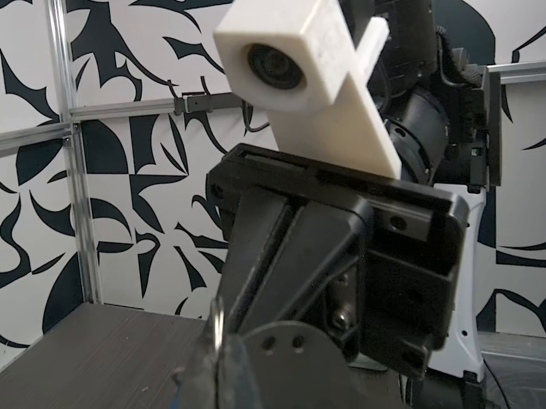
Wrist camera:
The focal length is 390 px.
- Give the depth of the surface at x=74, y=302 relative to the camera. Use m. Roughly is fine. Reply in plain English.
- From where the picture was taken, the surface at x=74, y=302 is about 0.97 metres away.
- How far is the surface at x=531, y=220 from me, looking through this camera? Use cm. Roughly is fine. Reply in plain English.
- Seen from the camera, the surface at x=531, y=220 lies at a depth of 74 centimetres.
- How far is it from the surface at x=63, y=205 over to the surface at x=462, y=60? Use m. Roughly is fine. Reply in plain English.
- The distance from the surface at x=63, y=205 to the surface at x=462, y=60 is 0.93 metres.
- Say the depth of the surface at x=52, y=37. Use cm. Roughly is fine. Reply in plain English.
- The surface at x=52, y=37 appears at a camera distance of 83 centimetres.
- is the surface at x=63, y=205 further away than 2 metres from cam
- no
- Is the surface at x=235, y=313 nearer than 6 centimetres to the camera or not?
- no
